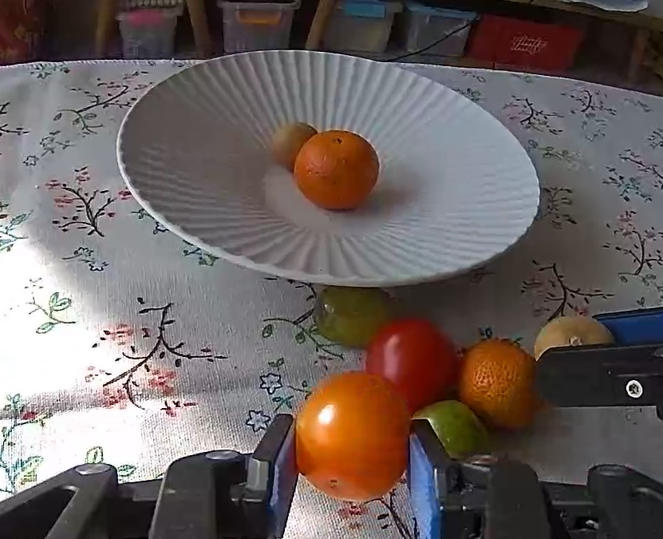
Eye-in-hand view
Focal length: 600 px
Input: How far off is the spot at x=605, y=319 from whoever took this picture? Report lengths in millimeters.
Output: I'd say 186mm.
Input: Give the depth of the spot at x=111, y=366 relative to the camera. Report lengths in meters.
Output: It's about 0.222m away.
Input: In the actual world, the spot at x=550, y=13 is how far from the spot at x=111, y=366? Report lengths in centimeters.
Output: Estimated: 139.0cm.
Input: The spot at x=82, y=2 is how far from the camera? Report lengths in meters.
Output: Its depth is about 1.118m.
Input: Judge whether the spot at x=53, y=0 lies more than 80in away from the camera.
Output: Nope
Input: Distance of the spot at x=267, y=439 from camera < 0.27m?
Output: Yep
